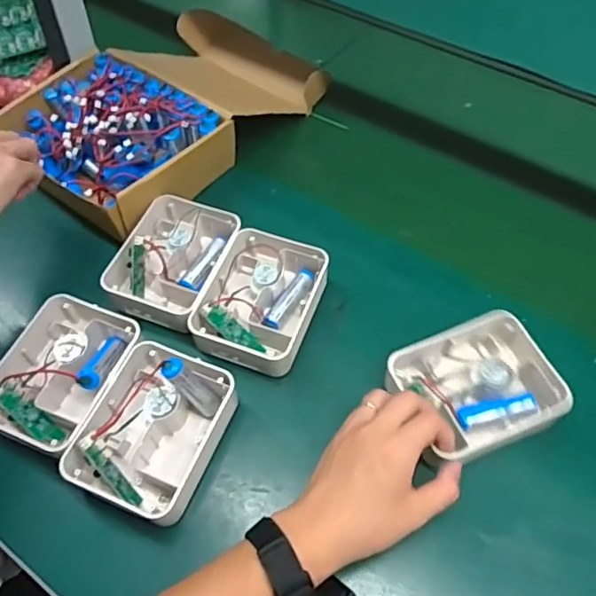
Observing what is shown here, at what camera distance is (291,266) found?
54.3 cm

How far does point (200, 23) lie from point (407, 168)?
0.361 meters

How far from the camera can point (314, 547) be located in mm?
370

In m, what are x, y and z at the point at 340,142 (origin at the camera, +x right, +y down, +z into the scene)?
(0.055, -0.202, 0.711)

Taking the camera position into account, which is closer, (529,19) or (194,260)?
(194,260)

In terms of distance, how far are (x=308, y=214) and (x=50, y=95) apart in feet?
1.071

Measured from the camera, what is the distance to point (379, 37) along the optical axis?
88.5 centimetres

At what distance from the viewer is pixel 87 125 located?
0.590 m

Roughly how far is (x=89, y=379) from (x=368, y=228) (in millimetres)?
348

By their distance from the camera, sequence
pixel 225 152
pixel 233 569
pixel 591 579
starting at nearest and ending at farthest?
pixel 233 569 < pixel 591 579 < pixel 225 152

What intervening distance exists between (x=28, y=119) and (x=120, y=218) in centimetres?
18.5

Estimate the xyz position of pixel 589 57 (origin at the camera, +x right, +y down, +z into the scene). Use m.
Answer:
(0.441, -0.365, 0.830)

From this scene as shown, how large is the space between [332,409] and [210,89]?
54.8 cm

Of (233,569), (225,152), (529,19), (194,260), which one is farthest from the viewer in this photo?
(529,19)

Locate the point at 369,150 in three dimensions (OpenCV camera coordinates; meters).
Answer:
(0.092, -0.191, 0.709)

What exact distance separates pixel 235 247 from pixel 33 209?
21.6 cm

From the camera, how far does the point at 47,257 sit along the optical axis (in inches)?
23.41

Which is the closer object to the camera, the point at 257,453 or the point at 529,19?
the point at 257,453

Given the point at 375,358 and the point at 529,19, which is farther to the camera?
the point at 529,19

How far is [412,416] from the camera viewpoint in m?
0.410

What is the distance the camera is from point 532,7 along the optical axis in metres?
0.901

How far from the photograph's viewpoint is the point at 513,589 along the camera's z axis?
1.345ft

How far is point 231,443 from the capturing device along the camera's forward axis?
47.8cm
